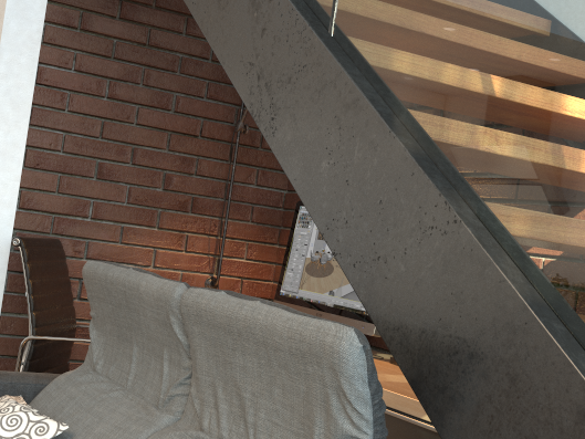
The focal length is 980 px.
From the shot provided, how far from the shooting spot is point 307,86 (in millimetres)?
2018

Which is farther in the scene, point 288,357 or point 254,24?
point 254,24

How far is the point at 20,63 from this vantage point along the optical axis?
380 cm

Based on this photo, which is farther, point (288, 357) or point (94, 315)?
point (94, 315)

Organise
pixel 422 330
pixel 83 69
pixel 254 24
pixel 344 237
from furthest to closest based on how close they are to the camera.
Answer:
pixel 83 69, pixel 254 24, pixel 344 237, pixel 422 330

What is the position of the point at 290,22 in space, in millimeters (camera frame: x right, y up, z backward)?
(-5, 426, -2120)

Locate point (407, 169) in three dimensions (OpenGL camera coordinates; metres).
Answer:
(0.20, 0.09, -1.69)

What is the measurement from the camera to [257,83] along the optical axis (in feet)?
7.26

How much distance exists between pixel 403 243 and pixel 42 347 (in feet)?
7.05

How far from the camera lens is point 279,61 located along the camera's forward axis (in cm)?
214

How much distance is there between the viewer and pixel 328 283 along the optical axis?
3.72 metres

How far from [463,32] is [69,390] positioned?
1.37 m

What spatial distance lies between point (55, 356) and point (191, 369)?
1.75 meters

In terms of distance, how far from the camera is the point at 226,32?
2.39 meters

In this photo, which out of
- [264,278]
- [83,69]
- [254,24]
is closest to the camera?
[254,24]

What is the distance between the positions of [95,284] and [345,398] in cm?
113

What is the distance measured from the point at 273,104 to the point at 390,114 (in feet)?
1.30

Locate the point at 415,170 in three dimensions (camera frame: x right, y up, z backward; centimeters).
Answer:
(21, 8, -168)

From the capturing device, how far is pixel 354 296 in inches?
140

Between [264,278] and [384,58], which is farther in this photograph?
[264,278]

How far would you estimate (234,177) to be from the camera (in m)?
4.31

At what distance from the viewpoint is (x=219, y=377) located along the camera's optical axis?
6.35ft

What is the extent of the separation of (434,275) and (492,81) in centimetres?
33
